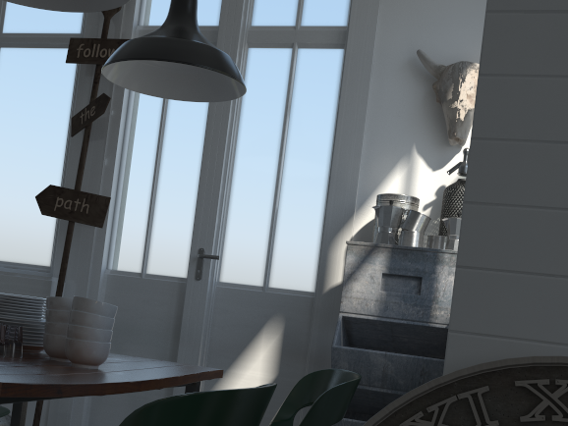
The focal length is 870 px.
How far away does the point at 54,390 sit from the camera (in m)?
2.00

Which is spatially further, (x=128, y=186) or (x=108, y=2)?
(x=128, y=186)

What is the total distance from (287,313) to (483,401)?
271cm

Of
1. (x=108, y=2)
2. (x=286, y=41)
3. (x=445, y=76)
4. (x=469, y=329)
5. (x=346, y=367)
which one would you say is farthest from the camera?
(x=286, y=41)

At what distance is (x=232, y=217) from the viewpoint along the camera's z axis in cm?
476

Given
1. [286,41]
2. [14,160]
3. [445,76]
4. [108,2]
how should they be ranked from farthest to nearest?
[14,160], [286,41], [445,76], [108,2]

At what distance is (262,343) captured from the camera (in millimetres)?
4588

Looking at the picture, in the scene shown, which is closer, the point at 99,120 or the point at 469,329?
the point at 469,329

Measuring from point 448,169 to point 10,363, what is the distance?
2640 millimetres

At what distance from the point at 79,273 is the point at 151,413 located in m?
3.43

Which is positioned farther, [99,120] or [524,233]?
[99,120]

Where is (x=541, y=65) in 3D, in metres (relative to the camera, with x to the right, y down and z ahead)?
(0.57, -0.33, 2.05)

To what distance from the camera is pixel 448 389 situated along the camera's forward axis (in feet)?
6.33

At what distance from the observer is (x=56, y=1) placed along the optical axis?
10.2 feet

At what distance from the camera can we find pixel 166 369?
294 cm

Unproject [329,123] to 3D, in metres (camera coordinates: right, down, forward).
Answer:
(0.24, -0.47, 4.69)

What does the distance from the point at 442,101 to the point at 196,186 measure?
1395 millimetres

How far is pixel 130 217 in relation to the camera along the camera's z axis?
492 centimetres

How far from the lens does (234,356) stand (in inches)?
182

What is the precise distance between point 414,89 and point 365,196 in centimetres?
59

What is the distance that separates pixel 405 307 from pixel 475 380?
5.96ft

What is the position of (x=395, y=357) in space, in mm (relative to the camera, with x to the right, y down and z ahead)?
(464, 604, 3642)

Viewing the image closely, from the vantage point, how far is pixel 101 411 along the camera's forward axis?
4.77 m
